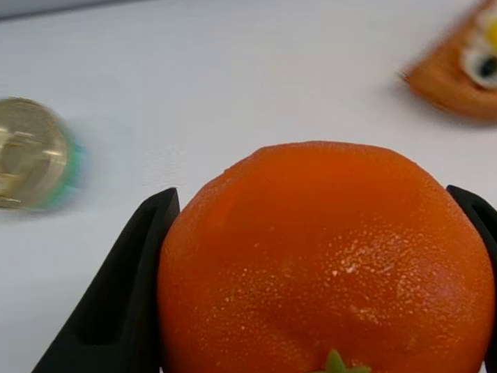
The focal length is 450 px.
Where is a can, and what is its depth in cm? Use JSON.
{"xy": [17, 152], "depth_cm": 25.8}
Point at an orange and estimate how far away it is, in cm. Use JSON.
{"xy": [323, 267], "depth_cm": 7.0}
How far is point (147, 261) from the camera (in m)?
0.092
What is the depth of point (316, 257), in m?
0.071
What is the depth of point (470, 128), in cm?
30.0
